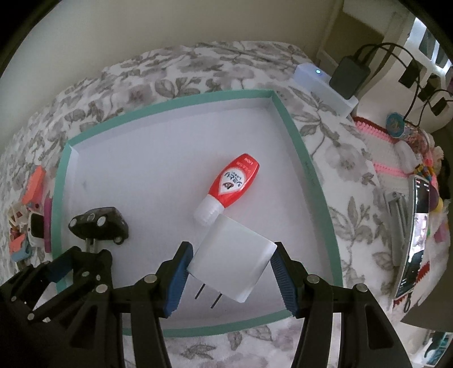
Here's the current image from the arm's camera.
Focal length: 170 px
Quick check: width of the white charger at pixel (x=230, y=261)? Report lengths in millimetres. Around 42 millimetres, I'd say.
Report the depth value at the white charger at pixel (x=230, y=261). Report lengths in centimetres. 9.9 centimetres, roughly.
